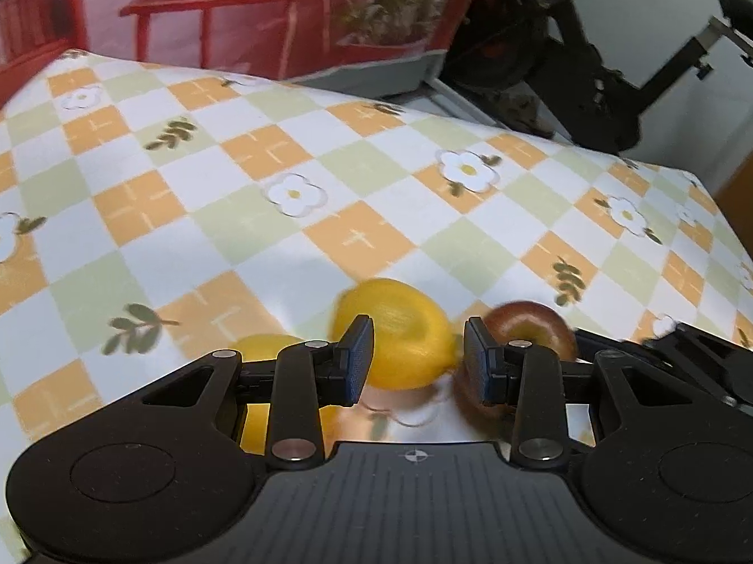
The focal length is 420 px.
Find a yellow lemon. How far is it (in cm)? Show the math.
Pixel: (414, 337)
Edges: (356, 286), (432, 381)
Apparent span = √((432 - 356)² + (381 - 286)²) = 122 px
Actual span ≈ 6.0 cm
Distance from the camera = focal length · actual span / apparent span = 420 · 6.0 / 122 = 20.7 cm
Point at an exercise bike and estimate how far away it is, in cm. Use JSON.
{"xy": [501, 46], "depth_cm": 121.9}
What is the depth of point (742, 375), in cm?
16.5
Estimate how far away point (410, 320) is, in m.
0.19
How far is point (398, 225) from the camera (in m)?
0.30
